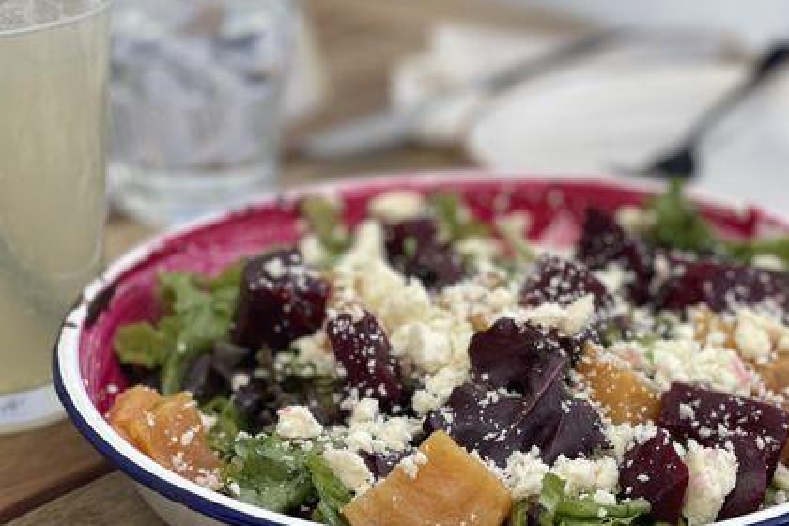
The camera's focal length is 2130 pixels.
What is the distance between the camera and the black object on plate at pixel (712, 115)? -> approx. 915 millimeters
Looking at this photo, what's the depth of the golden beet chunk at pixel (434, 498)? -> approx. 544 millimeters
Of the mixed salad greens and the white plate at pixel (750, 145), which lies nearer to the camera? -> the mixed salad greens
